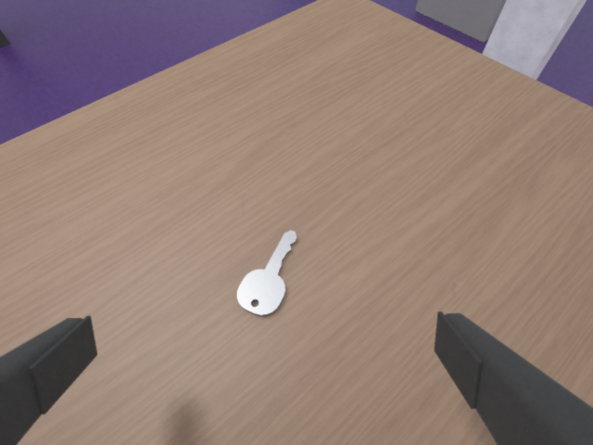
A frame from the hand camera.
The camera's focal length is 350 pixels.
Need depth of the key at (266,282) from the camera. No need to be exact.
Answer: roughly 7 in
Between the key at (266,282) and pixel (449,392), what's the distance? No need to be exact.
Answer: roughly 4 in
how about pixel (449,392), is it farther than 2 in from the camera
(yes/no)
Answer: yes
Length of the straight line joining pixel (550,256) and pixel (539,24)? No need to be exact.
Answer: roughly 52 in
